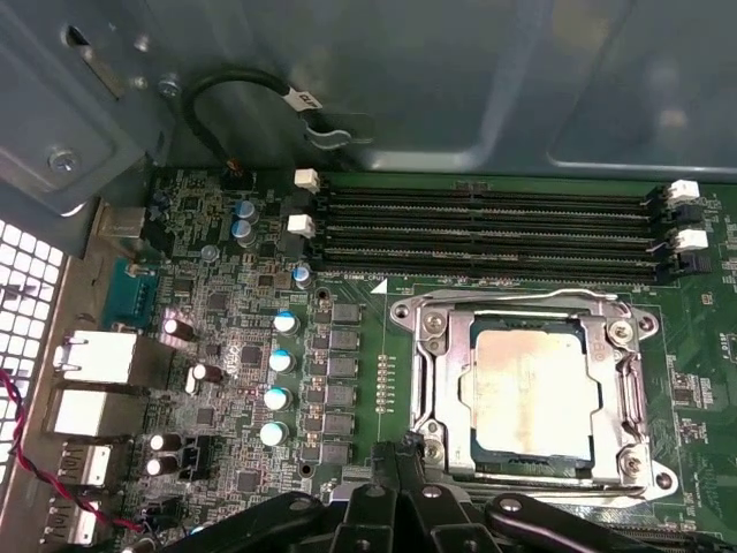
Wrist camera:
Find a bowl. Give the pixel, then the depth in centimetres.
bowl not found
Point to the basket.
not in this picture
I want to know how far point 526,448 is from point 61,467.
approx. 16.1 cm
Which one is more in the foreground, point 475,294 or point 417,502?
point 417,502
